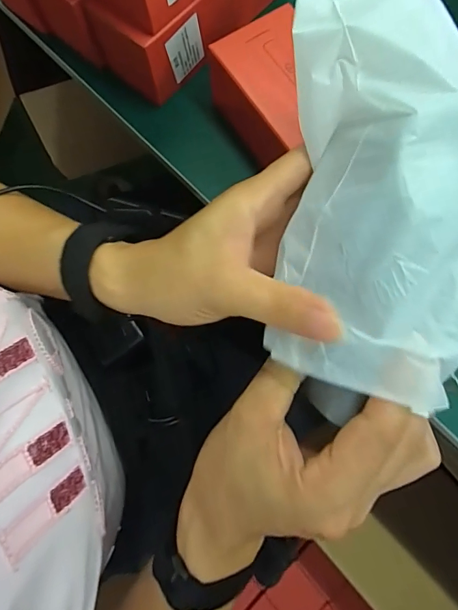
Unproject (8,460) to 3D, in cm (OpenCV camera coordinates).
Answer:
(-10.9, 7.2, 22.0)

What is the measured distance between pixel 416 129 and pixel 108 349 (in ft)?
1.07

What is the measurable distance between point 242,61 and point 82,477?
12.37 inches

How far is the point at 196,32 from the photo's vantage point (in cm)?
32.3

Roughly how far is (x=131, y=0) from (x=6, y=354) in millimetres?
283

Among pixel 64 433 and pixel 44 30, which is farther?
pixel 44 30

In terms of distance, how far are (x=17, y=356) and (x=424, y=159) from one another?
22.7 cm

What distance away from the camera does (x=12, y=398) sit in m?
0.23

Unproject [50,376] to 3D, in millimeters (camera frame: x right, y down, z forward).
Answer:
(-104, 37, 250)

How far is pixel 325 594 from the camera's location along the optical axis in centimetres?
82.9

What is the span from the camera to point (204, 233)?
0.677 ft

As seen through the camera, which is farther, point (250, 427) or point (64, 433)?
point (64, 433)

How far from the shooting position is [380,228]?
0.17 metres

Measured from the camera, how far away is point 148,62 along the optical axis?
0.31 meters

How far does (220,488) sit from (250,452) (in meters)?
0.03

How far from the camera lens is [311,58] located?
170 millimetres

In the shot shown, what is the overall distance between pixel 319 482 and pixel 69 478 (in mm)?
136

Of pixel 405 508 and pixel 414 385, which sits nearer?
pixel 414 385

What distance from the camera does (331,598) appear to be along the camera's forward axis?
2.712 feet

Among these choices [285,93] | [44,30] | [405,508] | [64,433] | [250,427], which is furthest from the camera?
[405,508]

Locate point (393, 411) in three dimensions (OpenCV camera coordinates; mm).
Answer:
(70, 42, 186)

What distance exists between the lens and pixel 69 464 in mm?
245

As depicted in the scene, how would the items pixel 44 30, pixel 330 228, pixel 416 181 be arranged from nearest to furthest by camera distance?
pixel 416 181 < pixel 330 228 < pixel 44 30
